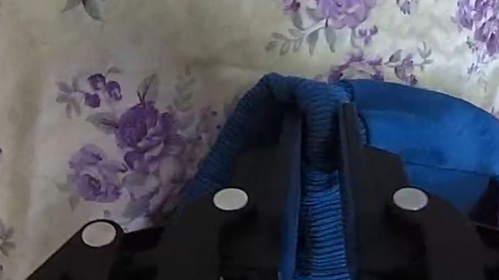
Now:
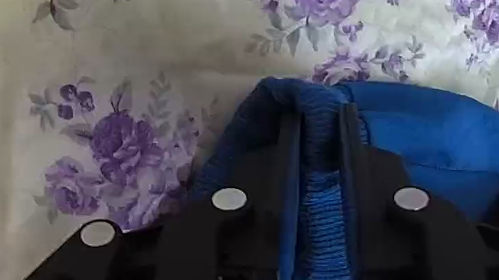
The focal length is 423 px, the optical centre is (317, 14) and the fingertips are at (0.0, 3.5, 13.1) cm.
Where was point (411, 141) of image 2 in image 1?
[408, 141]
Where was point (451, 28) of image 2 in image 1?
[456, 38]
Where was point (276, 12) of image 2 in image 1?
[297, 12]
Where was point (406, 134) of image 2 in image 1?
[403, 134]
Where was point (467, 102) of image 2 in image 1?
[463, 105]
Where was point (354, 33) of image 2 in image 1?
[369, 37]
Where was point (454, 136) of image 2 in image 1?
[447, 136]
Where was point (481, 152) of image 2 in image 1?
[471, 152]
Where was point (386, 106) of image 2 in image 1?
[384, 105]
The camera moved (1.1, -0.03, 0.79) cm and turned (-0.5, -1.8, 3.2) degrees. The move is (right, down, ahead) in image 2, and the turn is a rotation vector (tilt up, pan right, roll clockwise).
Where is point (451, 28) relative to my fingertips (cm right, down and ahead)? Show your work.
Same point in image 1: (456, 38)
Lens distortion: small
Without the rotation = (456, 38) rotated by (0.5, 1.8, -3.2) degrees = (472, 26)
Disparity in x = 472 - 451 = 21 px
Pixels from centre = 472 - 317 = 155 px
Depth = (focal length · move right - pixels from centre · move ahead) / disparity = (423 · 1.1 - 155 · 0.79) / 21 = (465.3 - 122.45) / 21 = 342.85 / 21 = 16.3 cm
Right of the camera ≈ 5.4 cm
Down from the camera ≈ 0.6 cm
Offset = (right, down, depth) - fingertips = (5.4, 0.6, 16.3) - (0.0, 3.5, 13.1) = (5.4, -2.9, 3.2) cm
Would the fingertips close on that exact spot? no
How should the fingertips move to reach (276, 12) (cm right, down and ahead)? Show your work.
Same point in image 1: (297, 12)
Lens distortion: small
Without the rotation = (297, 12) rotated by (0.5, 1.8, -3.2) degrees = (310, 9)
Disparity in x = 310 - 276 = 34 px
Pixels from centre = 310 - 317 = -7 px
Depth = (focal length · move right - pixels from centre · move ahead) / disparity = (423 · 1.1 - (-7) · 0.79) / 34 = (465.3 - (-5.53)) / 34 = 470.83 / 34 = 13.8 cm
Right of the camera = (x - centre x) · depth / focal length = (276 - 317) · 13.8 / 423 = -1.3 cm
Down from the camera = (y - centre y) · depth / focal length = (12 - 14) · 13.8 / 423 = -0.1 cm
Offset = (right, down, depth) - fingertips = (-1.3, -0.1, 13.8) - (0.0, 3.5, 13.1) = (-1.3, -3.6, 0.7) cm
Would the fingertips close on that exact spot? no
